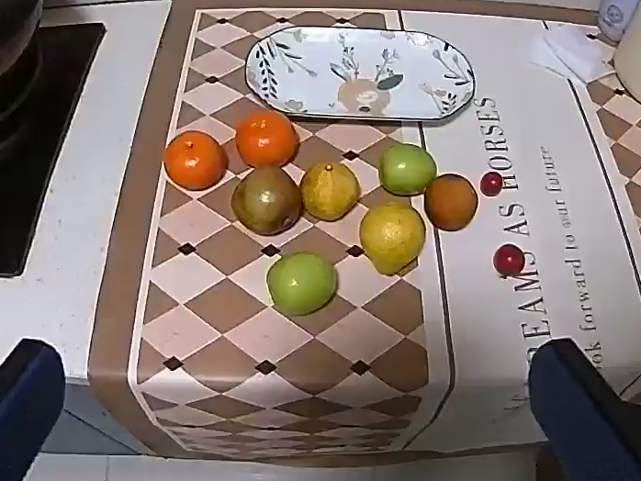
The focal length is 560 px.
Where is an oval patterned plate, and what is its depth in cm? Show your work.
Position in the image: (360, 73)
Endpoints: (242, 69), (476, 78)
Size in pixels = sqrt((476 - 242)^2 + (78 - 69)^2) = 234 px
Physical size ≈ 29.1 cm
Distance from the camera = focal length * physical size / size in pixels = 560 * 29.1 / 234 = 69.6 cm
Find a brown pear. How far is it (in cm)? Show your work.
Position in the image: (265, 200)
Endpoints: (244, 179), (290, 225)
Size in pixels = sqrt((290 - 244)^2 + (225 - 179)^2) = 65 px
Physical size ≈ 6.3 cm
Distance from the camera = focal length * physical size / size in pixels = 560 * 6.3 / 65 = 54.3 cm
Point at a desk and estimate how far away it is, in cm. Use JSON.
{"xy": [126, 106], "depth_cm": 67.9}
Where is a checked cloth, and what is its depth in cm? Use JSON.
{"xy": [291, 363], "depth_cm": 48.7}
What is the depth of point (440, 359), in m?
0.487
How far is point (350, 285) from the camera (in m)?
0.535
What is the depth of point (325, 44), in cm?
72.5
